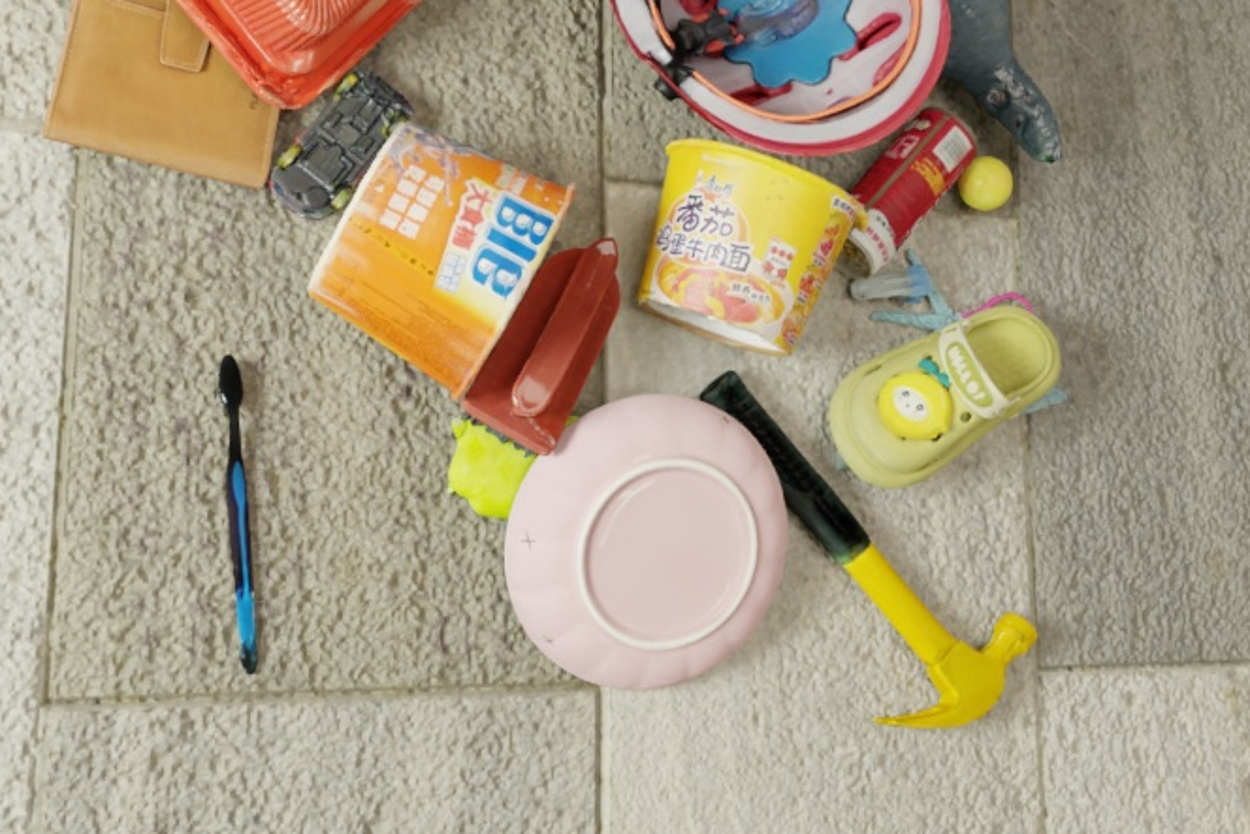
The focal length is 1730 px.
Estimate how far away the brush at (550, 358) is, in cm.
108.5
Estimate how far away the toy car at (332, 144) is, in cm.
108.1
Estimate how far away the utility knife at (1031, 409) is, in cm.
123.4
